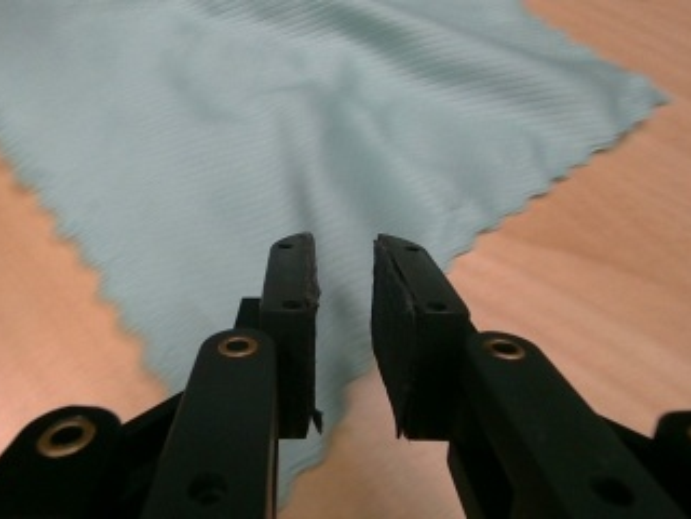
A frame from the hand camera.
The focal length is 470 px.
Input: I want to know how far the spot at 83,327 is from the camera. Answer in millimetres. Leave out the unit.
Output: 133
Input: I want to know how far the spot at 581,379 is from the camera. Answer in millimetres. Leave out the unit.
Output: 146
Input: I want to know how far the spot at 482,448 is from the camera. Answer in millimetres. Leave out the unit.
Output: 71
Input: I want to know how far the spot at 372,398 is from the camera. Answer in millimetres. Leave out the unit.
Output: 134
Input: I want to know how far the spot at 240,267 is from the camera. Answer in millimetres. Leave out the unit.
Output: 149
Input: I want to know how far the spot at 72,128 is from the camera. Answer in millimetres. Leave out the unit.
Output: 169
